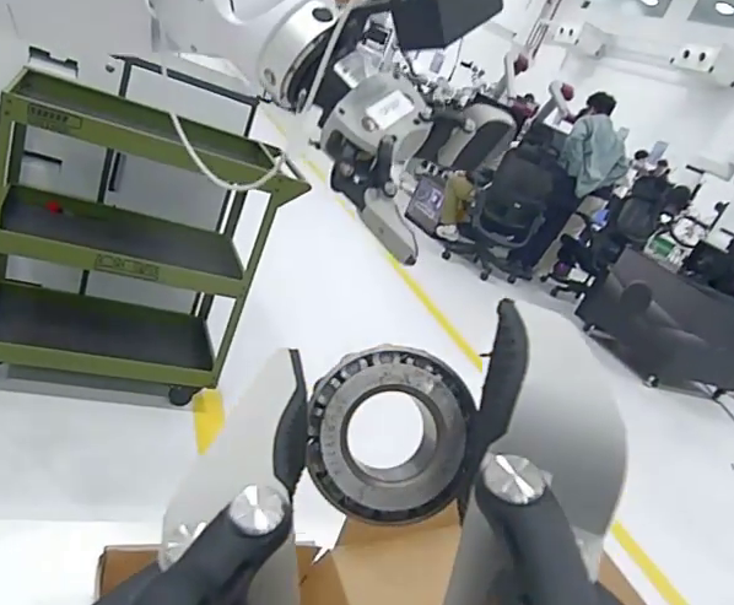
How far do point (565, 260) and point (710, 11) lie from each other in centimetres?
393.1

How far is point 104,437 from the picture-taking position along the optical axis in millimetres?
1505

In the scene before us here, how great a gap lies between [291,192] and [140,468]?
79.4 centimetres

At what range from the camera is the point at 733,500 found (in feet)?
8.502

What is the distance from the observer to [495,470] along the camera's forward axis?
85mm

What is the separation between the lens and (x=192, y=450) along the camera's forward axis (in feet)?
5.186

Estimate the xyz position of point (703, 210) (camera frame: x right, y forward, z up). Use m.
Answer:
(2.294, 4.023, 0.631)

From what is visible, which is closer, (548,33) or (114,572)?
(114,572)

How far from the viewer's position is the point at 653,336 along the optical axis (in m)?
3.447

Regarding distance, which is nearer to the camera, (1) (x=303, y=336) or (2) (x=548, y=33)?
(1) (x=303, y=336)

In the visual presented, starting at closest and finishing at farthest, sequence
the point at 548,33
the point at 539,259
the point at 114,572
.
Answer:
the point at 114,572, the point at 539,259, the point at 548,33

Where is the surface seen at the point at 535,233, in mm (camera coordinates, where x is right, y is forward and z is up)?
(1146, 4108, 468)

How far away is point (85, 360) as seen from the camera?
1.559 meters

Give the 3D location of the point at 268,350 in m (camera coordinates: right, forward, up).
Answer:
(-0.370, 2.136, -0.178)

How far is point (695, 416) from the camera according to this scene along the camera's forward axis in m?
3.316

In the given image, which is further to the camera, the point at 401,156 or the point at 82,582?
the point at 82,582

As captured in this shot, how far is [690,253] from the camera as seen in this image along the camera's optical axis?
11.877 feet

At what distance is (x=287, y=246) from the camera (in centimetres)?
309.8

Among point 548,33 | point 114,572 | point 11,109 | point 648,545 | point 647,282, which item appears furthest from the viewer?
point 548,33

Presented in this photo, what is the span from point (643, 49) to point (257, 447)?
24.836 feet

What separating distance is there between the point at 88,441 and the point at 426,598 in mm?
1224

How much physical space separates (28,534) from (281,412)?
1.902ft

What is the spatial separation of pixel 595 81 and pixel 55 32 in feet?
22.975
